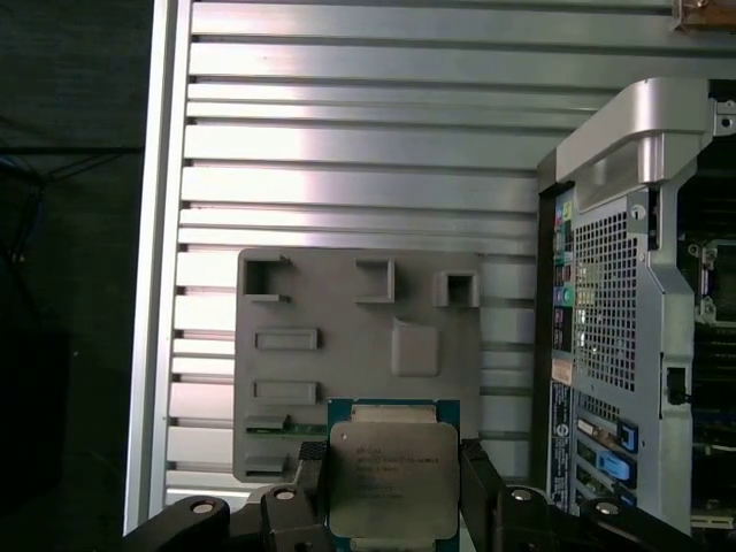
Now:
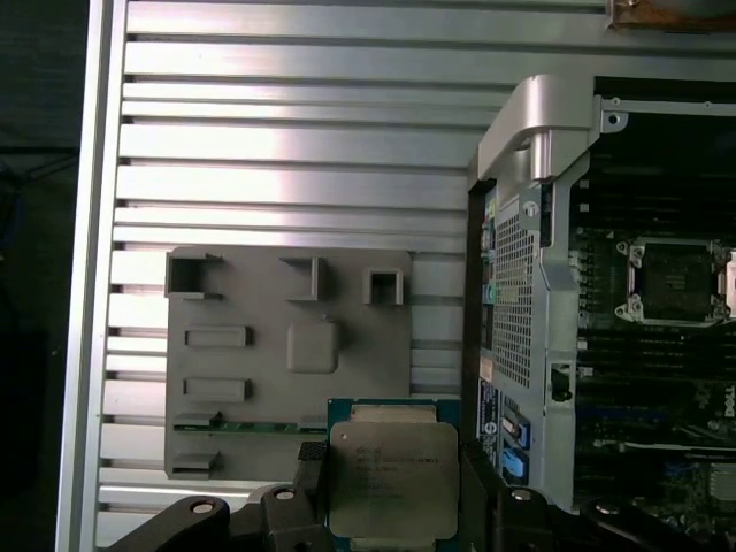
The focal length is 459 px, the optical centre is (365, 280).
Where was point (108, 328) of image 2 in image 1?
[174, 330]
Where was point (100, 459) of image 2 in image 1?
[167, 462]
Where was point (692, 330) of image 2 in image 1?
out of view
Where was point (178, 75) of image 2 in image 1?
[243, 76]
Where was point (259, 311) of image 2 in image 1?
[328, 313]
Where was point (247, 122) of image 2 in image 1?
[313, 123]
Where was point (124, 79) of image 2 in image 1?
[189, 80]
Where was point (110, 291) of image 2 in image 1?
[176, 293]
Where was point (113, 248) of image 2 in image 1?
[178, 250]
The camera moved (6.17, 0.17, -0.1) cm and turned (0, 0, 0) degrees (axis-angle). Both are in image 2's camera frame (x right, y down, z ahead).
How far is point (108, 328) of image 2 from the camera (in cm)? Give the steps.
In image 1: (174, 330)
Lens distortion: small
With the camera's turn undone = (174, 330) rotated by (0, 0, 0) degrees = (174, 330)
Parallax in x = 174 − 108 = 66 px
Pixels from centre = 174 − 365 = -191 px
Depth = (focal length × move right − pixels from centre × move ahead) / parallax = (459 × 6.17 − (-191) × (-0.1)) / 66 = (2832.03 − 19.1) / 66 = 2812.93 / 66 = 42.6 cm
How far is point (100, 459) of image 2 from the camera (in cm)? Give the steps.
In image 1: (167, 462)
Lens distortion: small
With the camera's turn undone = (167, 462) rotated by (0, 0, 0) degrees = (167, 462)
Parallax in x = 167 − 100 = 67 px
Pixels from centre = 167 − 365 = -198 px
Depth = (focal length × move right − pixels from centre × move ahead) / parallax = (459 × 6.17 − (-198) × (-0.1)) / 67 = (2832.03 − 19.8) / 67 = 2812.23 / 67 = 42.0 cm
